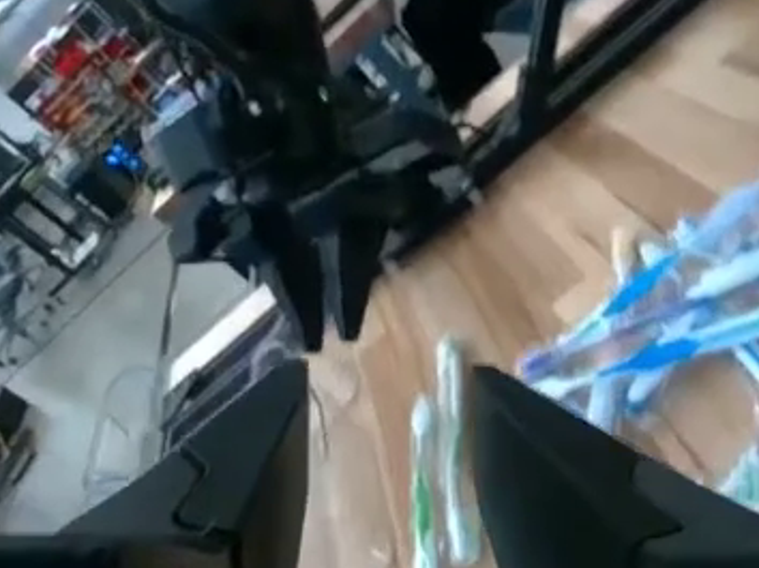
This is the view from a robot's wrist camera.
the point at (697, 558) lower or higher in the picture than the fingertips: lower
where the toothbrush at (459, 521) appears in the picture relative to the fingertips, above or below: below
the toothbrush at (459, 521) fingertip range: 14 inches
